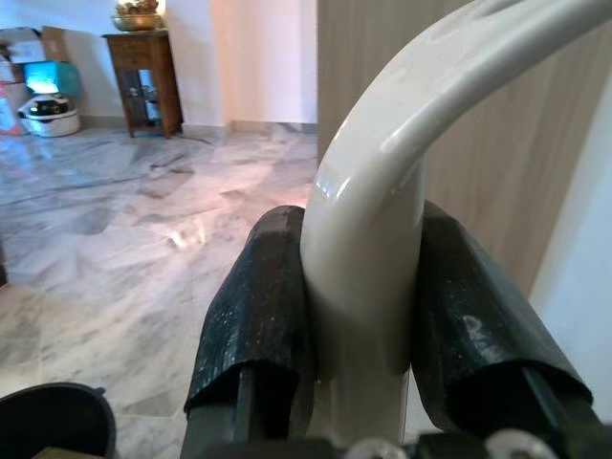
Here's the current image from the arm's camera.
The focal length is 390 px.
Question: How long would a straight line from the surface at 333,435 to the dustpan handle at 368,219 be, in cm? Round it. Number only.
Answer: 5

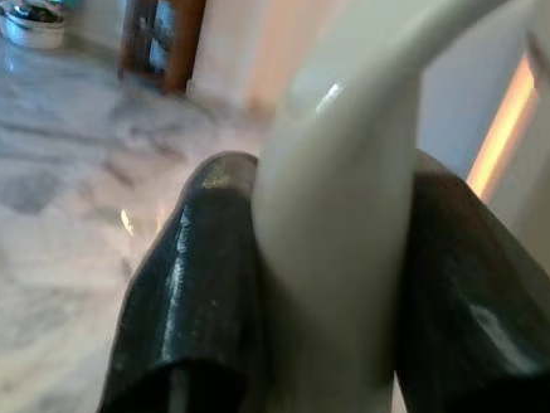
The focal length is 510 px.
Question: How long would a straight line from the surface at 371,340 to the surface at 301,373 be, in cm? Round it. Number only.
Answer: 1

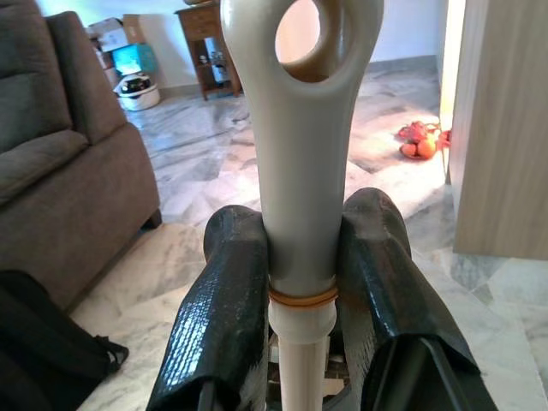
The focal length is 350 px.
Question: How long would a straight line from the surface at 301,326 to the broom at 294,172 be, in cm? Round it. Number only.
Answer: 5

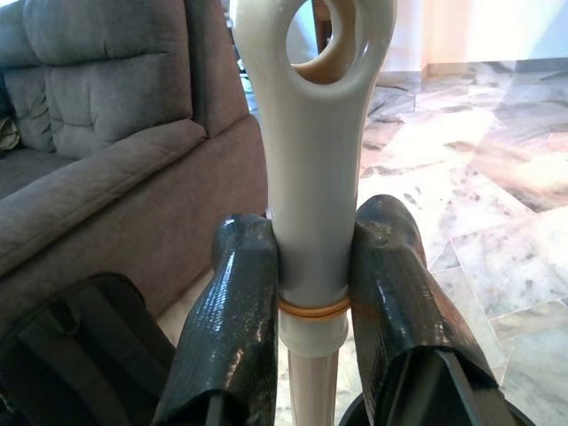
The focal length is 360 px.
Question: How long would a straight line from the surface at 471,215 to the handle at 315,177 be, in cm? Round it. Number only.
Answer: 131

